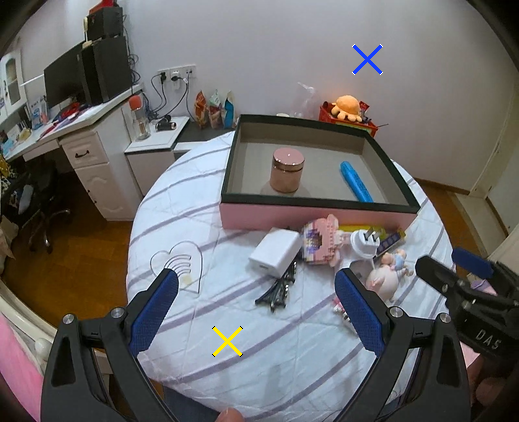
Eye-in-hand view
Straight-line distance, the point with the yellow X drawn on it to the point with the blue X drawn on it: 57.1 inches.
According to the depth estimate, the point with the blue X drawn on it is 31.8 inches from the camera.
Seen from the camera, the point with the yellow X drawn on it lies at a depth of 6.5 inches.
